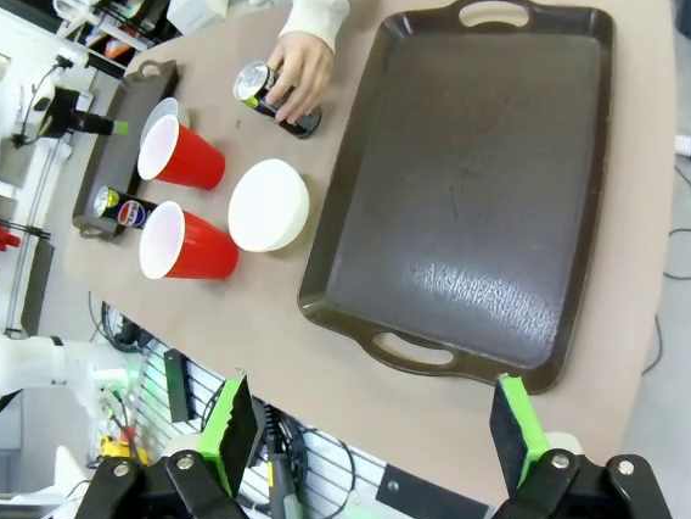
depth check: the bowl seen at (269, 204) beyond the surface at (679, 257)? (Y/N) -> N
Please give distance of the bowl seen at (269, 204) from the surface at (93, 360). In centimetres, please. -> about 67.1 centimetres
Say the depth of the surface at (93, 360). In centimetres, please. -> about 88.0 centimetres
